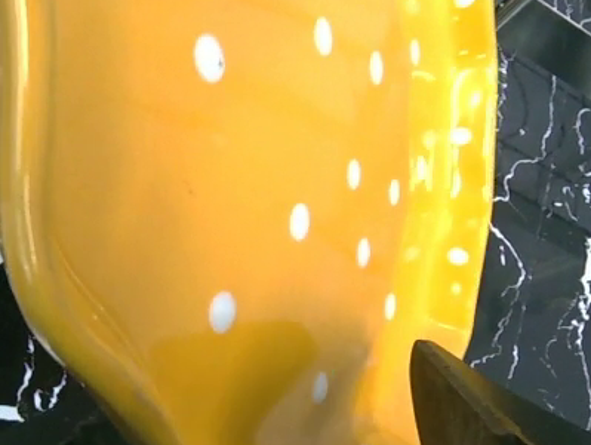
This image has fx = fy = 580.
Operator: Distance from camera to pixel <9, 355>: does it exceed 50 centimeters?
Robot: No
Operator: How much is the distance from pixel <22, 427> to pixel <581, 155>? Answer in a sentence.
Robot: I get 38.4 centimeters.
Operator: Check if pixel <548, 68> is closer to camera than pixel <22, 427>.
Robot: No
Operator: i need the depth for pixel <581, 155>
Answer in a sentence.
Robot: It's about 38.5 centimeters away.
